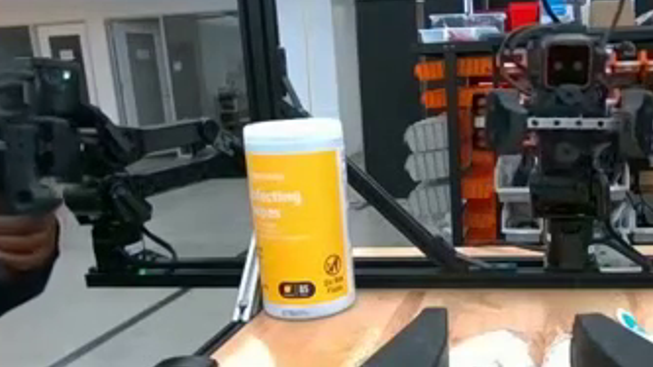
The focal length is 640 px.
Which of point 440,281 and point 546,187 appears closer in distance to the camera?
point 546,187

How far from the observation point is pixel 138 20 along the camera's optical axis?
5.858 meters

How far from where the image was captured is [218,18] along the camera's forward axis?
18.792 feet

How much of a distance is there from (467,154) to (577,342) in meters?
2.715

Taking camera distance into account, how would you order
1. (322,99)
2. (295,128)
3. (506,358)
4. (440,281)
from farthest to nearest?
(322,99), (440,281), (295,128), (506,358)

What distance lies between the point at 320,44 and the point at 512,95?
17.004 ft

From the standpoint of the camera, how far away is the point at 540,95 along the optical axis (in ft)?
1.911

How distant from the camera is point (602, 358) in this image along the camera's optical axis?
0.079 metres

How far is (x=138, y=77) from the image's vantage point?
5.907 m

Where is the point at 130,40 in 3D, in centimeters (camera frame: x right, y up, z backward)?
(-162.9, 121.2, -589.2)

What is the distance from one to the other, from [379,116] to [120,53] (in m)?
2.598

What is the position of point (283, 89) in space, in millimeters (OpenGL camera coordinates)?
(-47, 110, -781)

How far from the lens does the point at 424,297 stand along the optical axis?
0.733 meters

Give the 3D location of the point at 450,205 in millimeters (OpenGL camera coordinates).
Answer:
(556, -96, -2796)

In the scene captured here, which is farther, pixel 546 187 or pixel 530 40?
pixel 546 187

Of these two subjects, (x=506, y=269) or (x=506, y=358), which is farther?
(x=506, y=269)

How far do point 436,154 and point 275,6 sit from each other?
2.117 metres

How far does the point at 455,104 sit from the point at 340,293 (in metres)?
2.110

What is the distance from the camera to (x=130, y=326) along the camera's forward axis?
10.532ft

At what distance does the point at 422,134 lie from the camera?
285.3cm

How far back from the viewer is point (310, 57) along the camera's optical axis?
5.650m

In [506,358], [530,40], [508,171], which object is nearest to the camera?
[506,358]

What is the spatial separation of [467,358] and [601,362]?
0.454m
